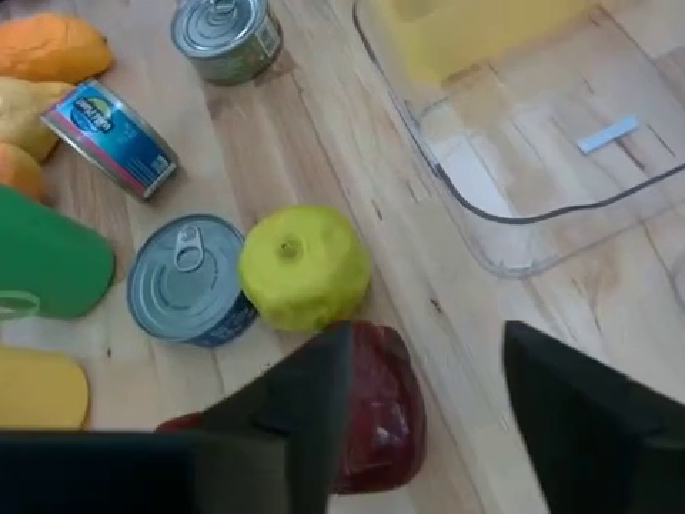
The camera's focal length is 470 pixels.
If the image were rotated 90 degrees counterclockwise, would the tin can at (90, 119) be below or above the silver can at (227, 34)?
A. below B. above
A
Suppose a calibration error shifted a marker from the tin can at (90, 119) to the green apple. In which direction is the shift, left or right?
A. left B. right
B
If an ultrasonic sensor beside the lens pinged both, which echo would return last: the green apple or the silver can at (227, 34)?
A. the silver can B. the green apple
A
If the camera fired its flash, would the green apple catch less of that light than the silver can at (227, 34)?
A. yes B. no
B
